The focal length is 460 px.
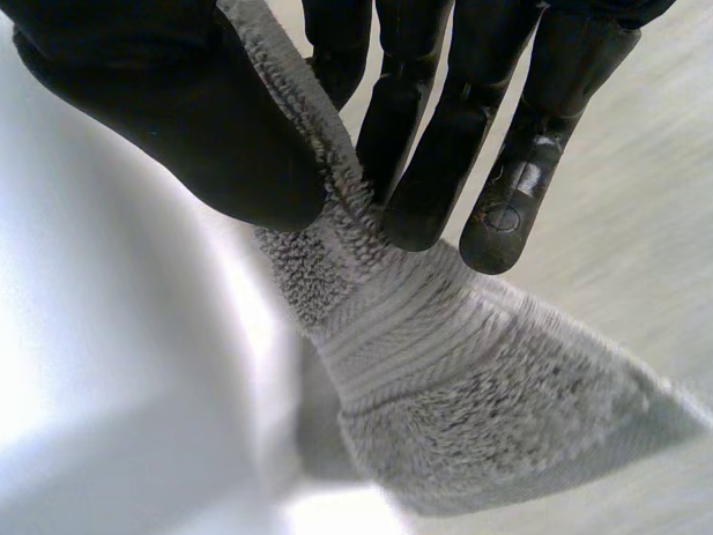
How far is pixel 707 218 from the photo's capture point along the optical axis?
492 millimetres

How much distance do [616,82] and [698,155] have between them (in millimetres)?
120

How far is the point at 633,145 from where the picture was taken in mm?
517

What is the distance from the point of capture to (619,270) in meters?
0.519

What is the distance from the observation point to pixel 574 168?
0.537 meters

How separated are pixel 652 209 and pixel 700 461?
10.79 inches

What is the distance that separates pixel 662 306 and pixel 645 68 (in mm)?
269

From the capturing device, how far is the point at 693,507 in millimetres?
492

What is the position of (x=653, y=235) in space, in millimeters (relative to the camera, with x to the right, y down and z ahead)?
(330, -36, 509)

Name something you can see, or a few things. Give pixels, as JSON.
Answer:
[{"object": "grey terry towel", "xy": [466, 393]}]

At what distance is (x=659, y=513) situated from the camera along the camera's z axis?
19.78 inches

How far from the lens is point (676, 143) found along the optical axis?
1.649 ft

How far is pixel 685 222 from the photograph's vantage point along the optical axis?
0.499m

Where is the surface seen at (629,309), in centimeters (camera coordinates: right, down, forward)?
(30.7, 4.7, 51.5)

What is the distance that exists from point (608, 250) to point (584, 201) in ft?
0.204
